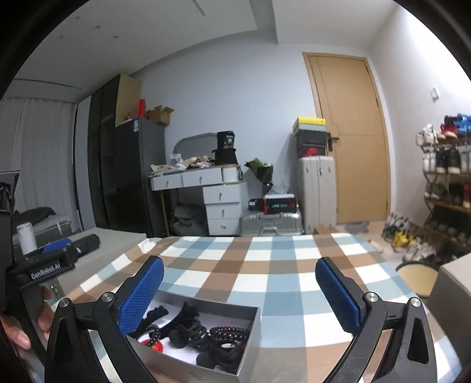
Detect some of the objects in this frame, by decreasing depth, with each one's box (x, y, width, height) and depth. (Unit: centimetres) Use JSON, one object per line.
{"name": "cardboard box", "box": [146, 105, 28, 20], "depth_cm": 187.5}
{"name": "cardboard box", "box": [115, 74, 27, 53], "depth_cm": 184.5}
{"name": "black refrigerator", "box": [100, 118, 66, 119], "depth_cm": 168.4}
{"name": "black bucket", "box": [212, 148, 26, 17], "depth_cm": 158.5}
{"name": "white drawer dresser", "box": [150, 166, 98, 70], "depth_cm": 158.2}
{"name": "wooden door", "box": [305, 54, 85, 169], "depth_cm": 155.2}
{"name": "black bucket", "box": [217, 131, 18, 18], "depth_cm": 153.5}
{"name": "cardboard box", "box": [293, 116, 33, 18], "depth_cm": 138.1}
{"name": "silver suitcase", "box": [297, 156, 40, 78], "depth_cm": 137.0}
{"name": "silver suitcase", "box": [240, 210, 64, 27], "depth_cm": 132.8}
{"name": "black beaded bracelet", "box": [141, 324, 20, 23], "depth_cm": 18.5}
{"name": "black beaded bracelet", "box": [209, 327, 41, 15], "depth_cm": 16.8}

